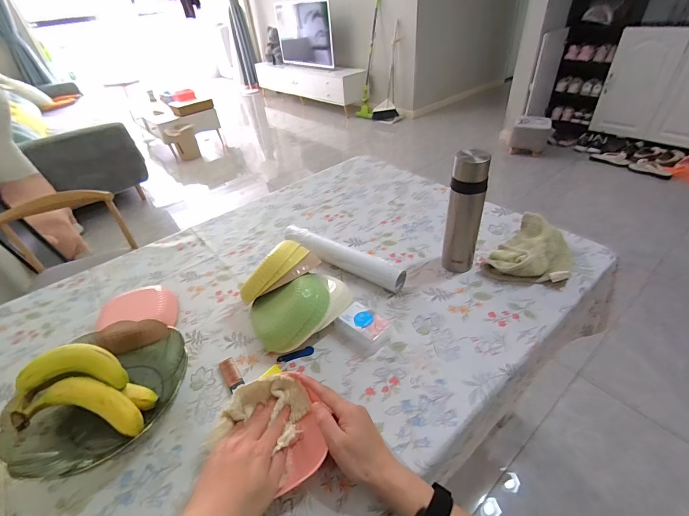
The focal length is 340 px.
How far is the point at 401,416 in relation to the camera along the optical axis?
47.3 centimetres

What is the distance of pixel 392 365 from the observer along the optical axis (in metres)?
0.54

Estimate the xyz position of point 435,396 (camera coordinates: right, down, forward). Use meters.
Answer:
(0.134, 0.203, 0.491)

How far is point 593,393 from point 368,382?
114.7cm

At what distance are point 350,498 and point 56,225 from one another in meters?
2.34

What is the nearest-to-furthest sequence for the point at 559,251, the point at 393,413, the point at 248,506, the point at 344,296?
the point at 248,506 → the point at 393,413 → the point at 344,296 → the point at 559,251

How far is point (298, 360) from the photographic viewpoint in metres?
0.56

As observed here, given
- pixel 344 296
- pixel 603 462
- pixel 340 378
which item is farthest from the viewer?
pixel 603 462

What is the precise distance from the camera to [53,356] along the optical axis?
48.3 centimetres

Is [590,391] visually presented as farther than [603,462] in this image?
Yes

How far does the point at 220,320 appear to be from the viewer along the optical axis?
0.64 m

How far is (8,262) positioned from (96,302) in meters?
1.27

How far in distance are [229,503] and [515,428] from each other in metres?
1.11

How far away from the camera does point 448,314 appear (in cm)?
61.3

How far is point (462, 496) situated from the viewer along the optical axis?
3.384 feet

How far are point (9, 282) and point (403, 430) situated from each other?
1.92 meters

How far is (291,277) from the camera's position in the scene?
0.57m

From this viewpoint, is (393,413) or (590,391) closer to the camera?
(393,413)

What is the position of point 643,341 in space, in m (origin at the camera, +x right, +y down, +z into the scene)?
(1.080, 0.302, 1.209)

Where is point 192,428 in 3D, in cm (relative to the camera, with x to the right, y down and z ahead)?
(-22.0, 24.7, 48.4)

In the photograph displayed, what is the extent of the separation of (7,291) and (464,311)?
1.94m

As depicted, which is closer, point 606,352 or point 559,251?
point 559,251

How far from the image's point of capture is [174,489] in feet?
1.40
